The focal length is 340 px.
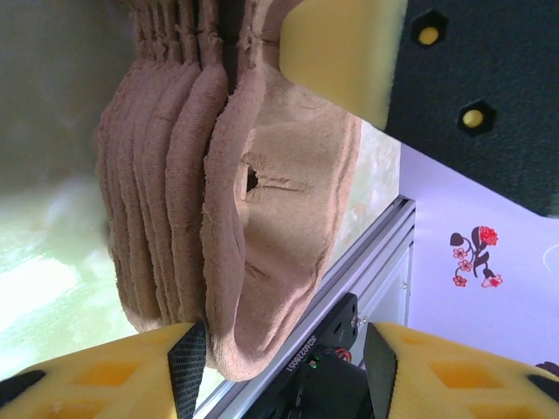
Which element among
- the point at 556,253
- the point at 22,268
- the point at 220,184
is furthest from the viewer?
the point at 556,253

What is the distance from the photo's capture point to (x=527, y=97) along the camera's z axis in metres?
0.05

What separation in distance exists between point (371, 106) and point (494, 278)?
0.54 meters

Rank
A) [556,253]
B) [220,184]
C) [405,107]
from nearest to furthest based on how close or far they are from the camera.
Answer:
[405,107] → [220,184] → [556,253]

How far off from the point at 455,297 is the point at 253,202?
1.653ft

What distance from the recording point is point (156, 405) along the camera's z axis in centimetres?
6.2

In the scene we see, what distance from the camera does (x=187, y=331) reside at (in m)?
0.08

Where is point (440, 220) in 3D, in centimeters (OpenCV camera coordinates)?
(24.3, 1.7, 51.5)

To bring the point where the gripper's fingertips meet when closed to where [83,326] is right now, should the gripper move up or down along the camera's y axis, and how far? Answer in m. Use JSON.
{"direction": "down", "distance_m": 0.021}

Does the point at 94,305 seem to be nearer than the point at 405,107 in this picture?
No

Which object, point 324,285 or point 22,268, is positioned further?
point 324,285

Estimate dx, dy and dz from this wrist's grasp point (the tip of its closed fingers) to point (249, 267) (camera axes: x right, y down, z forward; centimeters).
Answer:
(-1.5, -0.2, 6.6)

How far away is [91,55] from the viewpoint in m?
0.13

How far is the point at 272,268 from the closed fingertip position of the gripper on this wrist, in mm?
64

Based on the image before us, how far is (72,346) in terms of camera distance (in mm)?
145

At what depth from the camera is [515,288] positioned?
19.21 inches

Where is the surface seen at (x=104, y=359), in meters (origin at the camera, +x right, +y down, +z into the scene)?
(-0.036, 0.031, 0.069)

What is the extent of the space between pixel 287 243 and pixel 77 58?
114mm

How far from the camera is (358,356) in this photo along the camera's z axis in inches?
16.82

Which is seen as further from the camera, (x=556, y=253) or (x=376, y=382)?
(x=556, y=253)

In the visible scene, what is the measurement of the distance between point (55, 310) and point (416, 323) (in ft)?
2.00

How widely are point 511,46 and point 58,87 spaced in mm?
137

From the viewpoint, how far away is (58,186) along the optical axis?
0.13 metres

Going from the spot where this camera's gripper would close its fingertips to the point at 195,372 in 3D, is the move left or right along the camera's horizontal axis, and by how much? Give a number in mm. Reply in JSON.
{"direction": "left", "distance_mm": 22}

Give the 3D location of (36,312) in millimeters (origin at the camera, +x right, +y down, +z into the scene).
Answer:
(-94, 40, 131)

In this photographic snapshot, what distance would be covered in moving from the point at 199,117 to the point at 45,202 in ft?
0.26

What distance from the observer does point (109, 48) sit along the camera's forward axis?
134mm
